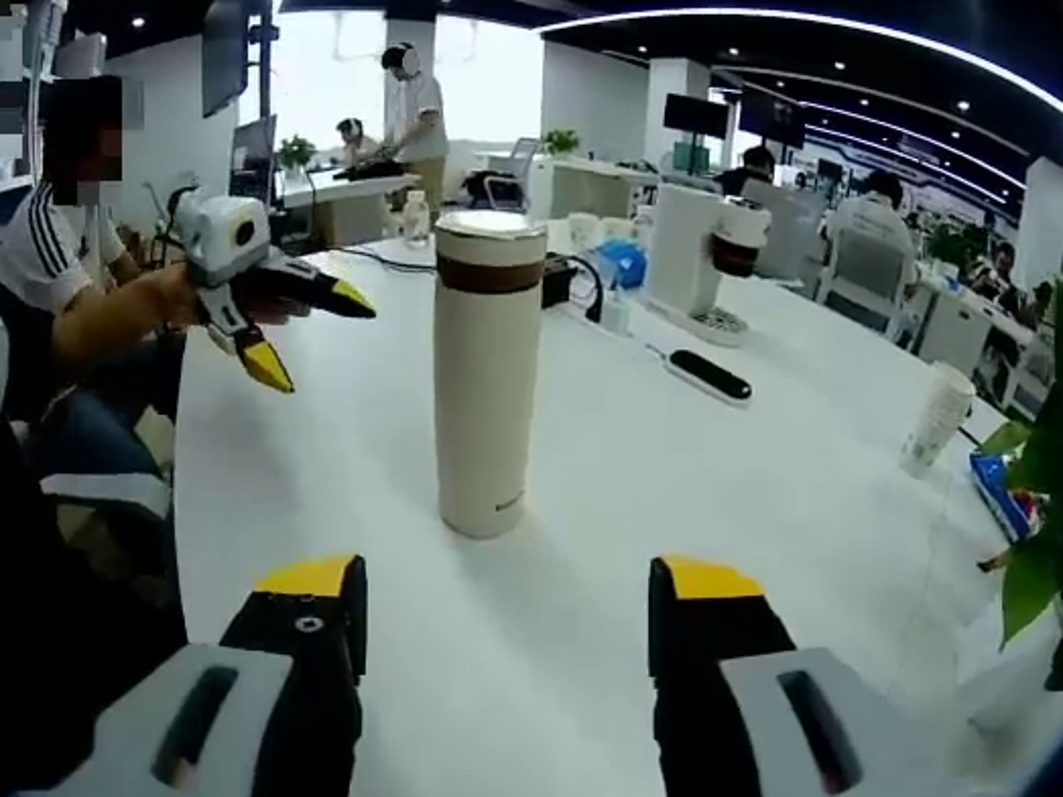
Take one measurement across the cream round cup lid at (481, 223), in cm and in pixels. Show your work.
Real span ≈ 5.7 cm
Opposite edges: (440, 220), (545, 229)
Span in the image = √((545 - 440)² + (229 - 220)²) = 105 px
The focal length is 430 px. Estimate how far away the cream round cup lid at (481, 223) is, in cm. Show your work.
Distance = focal length × real span / span in the image = 430 × 5.7 / 105 = 23.3 cm
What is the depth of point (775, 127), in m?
2.523
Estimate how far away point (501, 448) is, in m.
0.274
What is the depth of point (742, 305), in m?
0.769
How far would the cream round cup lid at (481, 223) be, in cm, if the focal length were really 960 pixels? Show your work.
Distance = focal length × real span / span in the image = 960 × 5.7 / 105 = 52.1 cm
